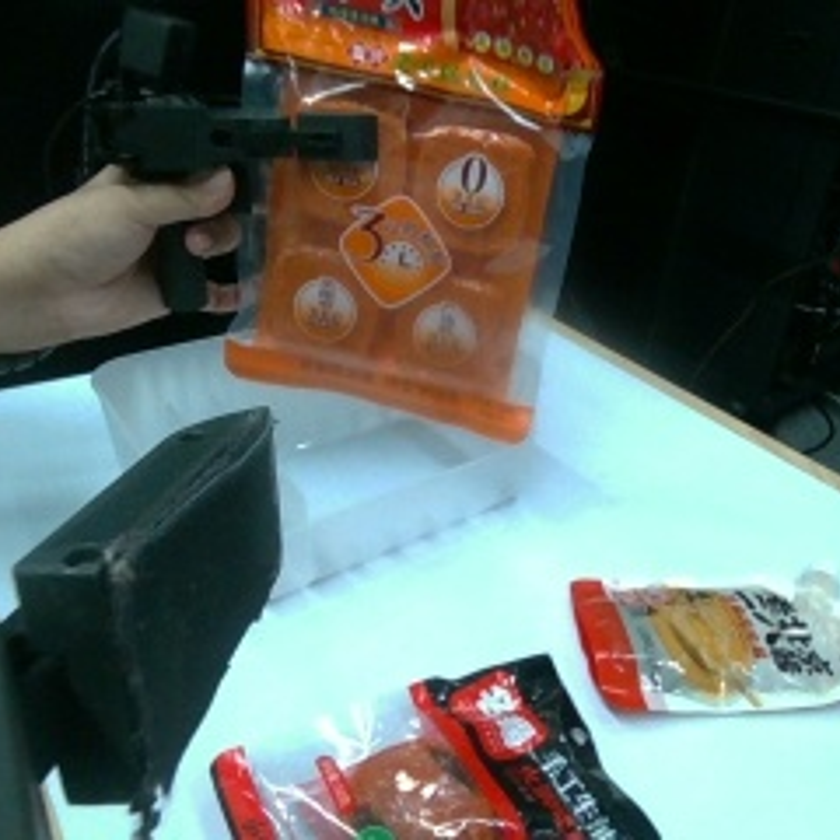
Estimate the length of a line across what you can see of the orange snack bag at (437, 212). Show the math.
Actual size: about 16.4 cm
Edge pixels: (268, 200), (571, 223)
Size in the image = sqrt((571 - 268)^2 + (223 - 200)^2) = 304 px
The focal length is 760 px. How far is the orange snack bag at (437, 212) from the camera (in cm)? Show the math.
Distance = focal length * actual size / size in the image = 760 * 16.4 / 304 = 41.0 cm
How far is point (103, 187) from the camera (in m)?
0.380
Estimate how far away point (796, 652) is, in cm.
39.2
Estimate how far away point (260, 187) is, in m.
0.398
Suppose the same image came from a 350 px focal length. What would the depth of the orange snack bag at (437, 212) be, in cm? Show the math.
Distance = focal length * actual size / size in the image = 350 * 16.4 / 304 = 18.9 cm
